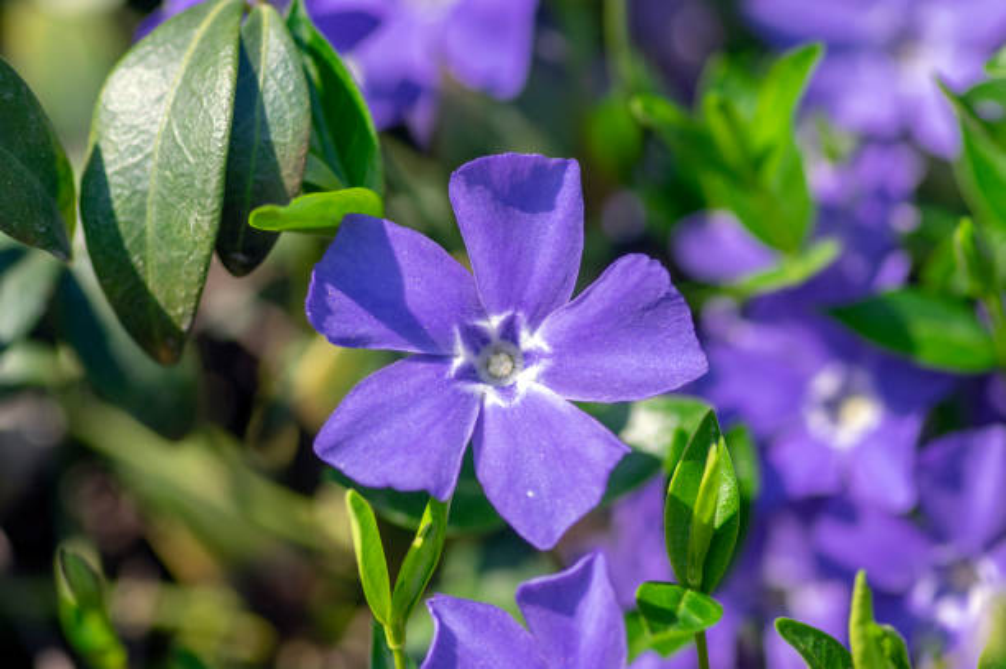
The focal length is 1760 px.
spatial distance pixel (x=806, y=446) to the green leaf at (x=702, y=510) (cm) = 5.3
the green leaf at (x=702, y=510) or pixel (x=480, y=18) nearer camera = green leaf at (x=702, y=510)
pixel (x=689, y=556) to pixel (x=480, y=18) dist (cm) = 8.3
sensor-to-pixel (x=689, y=556) distance (cm) = 13.4
pixel (x=346, y=148)-pixel (x=806, y=446) closer to camera = pixel (x=346, y=148)
